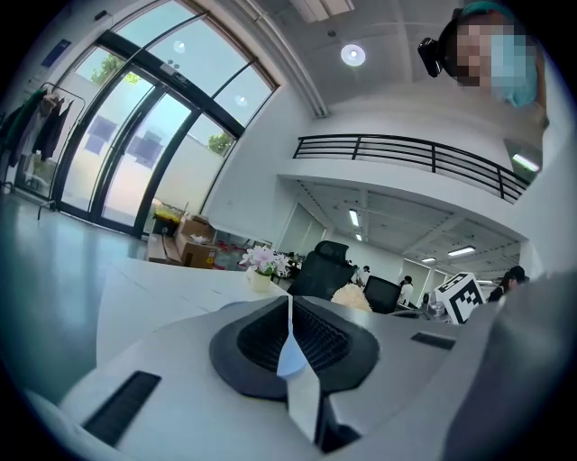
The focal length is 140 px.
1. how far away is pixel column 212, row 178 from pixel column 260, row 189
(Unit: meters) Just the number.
1.03
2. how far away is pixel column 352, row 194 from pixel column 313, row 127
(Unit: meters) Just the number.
2.32
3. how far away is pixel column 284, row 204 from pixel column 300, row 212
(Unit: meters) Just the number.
0.91
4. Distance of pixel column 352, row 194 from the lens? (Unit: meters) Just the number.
3.11
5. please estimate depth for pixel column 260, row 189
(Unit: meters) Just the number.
2.95
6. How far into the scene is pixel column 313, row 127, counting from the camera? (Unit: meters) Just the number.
3.42
